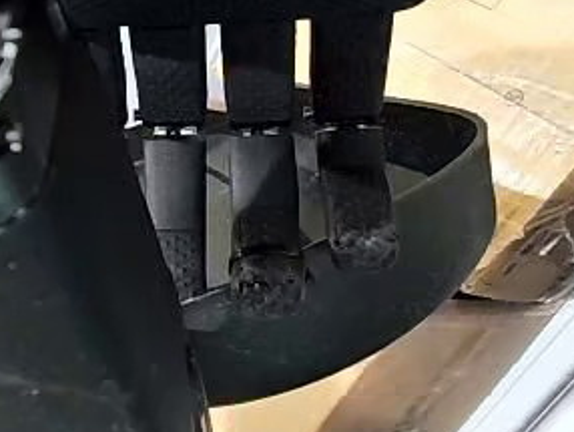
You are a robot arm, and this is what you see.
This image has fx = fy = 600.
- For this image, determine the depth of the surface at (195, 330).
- 12.5 centimetres
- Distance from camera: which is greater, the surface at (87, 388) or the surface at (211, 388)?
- the surface at (211, 388)
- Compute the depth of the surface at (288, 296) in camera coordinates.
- 12.4 centimetres
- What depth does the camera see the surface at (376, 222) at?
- 13.1 centimetres
